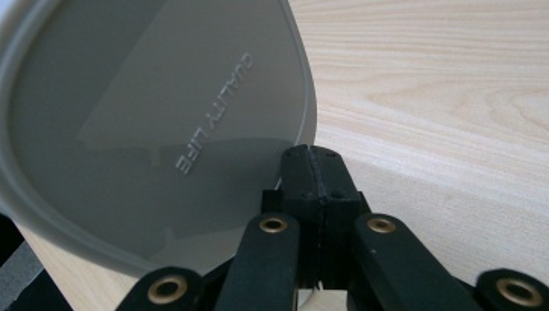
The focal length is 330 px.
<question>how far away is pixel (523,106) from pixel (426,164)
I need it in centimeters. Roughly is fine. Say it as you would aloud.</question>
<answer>six centimetres</answer>
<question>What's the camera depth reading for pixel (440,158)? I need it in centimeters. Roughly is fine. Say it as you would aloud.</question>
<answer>nineteen centimetres</answer>
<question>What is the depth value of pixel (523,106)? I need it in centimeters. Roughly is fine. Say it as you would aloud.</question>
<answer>nineteen centimetres</answer>
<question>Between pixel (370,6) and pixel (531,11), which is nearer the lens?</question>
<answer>pixel (531,11)</answer>
